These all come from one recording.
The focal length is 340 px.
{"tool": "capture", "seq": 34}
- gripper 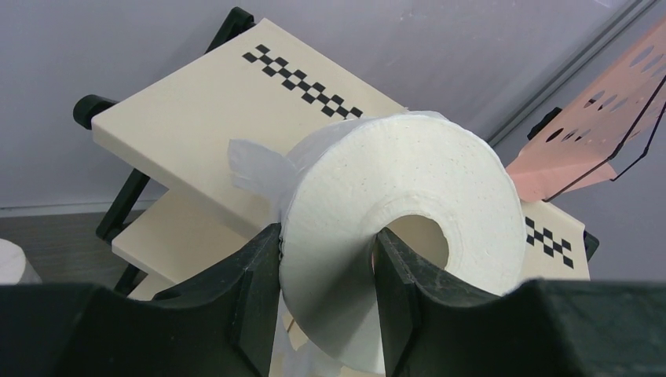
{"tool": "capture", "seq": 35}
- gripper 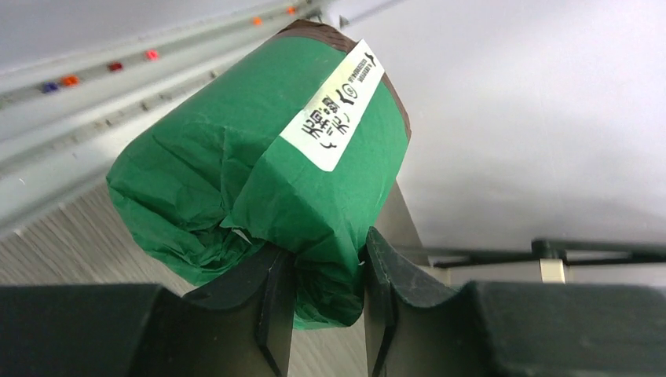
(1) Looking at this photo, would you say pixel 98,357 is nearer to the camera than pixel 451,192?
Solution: Yes.
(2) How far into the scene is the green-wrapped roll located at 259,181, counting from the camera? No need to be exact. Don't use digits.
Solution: Ten centimetres.
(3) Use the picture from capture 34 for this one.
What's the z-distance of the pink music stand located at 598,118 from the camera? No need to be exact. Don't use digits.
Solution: Thirty-six centimetres.
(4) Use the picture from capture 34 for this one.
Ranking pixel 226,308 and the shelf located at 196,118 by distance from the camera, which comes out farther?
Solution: The shelf located at 196,118.
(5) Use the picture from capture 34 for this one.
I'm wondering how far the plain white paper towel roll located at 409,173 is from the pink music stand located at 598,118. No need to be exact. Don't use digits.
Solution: Thirty-five centimetres.
